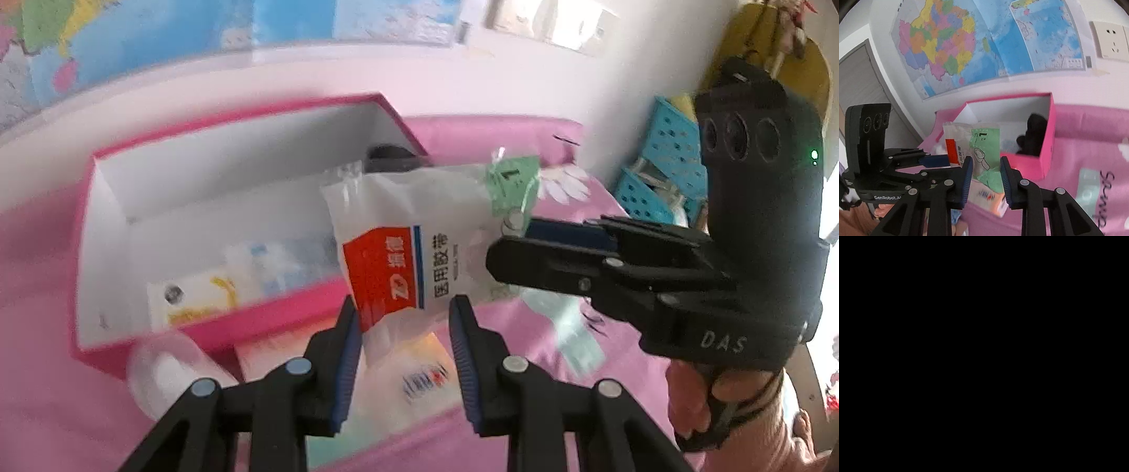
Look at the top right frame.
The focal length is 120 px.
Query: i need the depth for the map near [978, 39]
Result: About 295 mm from the camera.
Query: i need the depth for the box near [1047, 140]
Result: About 173 mm from the camera.
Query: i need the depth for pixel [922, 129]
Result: About 1387 mm from the camera.
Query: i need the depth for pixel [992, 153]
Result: About 110 mm from the camera.
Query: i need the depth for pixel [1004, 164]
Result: About 99 mm from the camera.
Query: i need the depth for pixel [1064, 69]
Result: About 220 mm from the camera.
